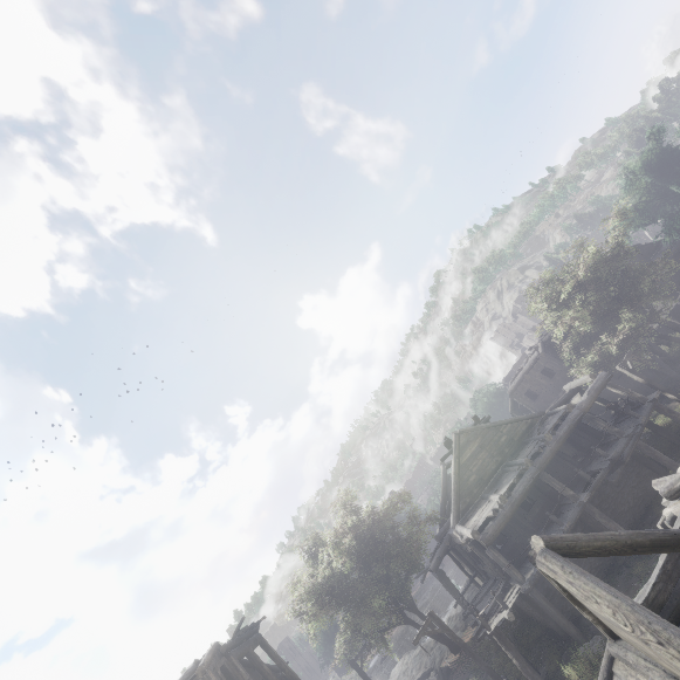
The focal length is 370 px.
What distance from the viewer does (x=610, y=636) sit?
9846 millimetres

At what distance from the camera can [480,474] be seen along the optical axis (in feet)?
70.9

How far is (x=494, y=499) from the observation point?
19137 millimetres

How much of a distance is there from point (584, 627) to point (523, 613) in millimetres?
5877

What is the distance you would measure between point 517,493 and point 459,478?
3598 mm

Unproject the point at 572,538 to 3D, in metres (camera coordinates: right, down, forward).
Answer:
(4.83, 4.13, 7.97)

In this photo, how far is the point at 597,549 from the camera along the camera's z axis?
796 centimetres

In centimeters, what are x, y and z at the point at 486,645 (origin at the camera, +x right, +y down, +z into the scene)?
(886, 1852, 2320)

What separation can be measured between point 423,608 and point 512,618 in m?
48.4

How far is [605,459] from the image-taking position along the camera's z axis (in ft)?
61.8

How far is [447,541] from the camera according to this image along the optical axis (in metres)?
23.7

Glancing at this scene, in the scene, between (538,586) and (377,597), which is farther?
(377,597)

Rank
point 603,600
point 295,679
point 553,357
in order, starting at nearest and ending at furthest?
point 603,600, point 295,679, point 553,357

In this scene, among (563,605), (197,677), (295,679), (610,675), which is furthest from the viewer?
(295,679)

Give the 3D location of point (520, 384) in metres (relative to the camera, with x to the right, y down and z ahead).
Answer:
(14.87, 3.68, 31.38)

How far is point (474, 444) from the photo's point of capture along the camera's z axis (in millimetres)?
22399

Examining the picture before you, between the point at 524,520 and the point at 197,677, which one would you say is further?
the point at 524,520

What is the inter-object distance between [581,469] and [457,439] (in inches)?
243

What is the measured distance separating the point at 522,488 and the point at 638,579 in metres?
5.09

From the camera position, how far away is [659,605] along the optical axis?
10.1 meters

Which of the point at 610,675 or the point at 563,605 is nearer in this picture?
the point at 610,675

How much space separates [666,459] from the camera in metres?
18.2

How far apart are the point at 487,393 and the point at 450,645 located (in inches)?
2058
